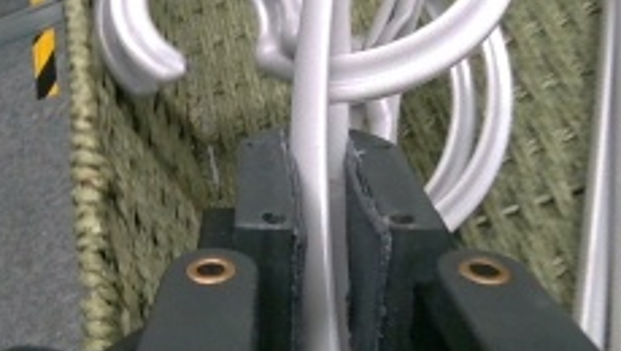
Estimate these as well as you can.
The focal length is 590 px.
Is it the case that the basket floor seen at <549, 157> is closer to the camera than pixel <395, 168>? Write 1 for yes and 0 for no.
0
